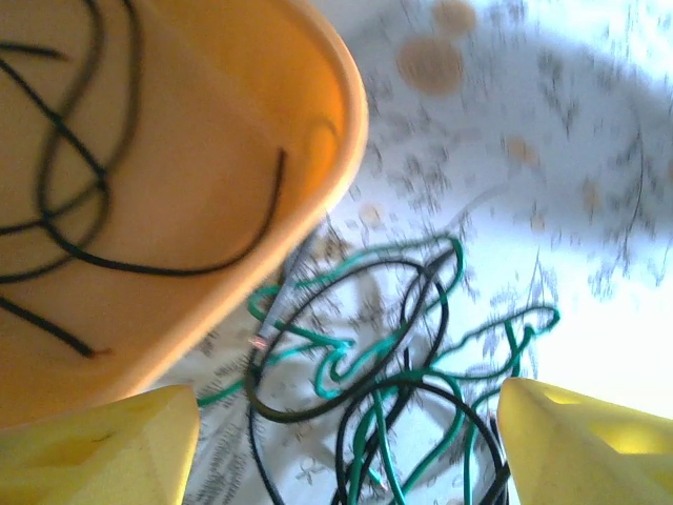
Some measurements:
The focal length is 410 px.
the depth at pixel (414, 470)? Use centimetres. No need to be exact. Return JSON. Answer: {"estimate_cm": 17}
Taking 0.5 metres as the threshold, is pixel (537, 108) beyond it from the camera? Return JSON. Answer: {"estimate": false}
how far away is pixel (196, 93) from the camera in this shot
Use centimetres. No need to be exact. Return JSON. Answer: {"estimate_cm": 19}
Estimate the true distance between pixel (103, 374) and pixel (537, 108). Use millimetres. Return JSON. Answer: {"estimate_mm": 248}
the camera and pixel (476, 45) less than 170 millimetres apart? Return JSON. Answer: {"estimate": false}
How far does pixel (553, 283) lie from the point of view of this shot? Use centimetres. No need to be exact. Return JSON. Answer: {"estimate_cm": 20}
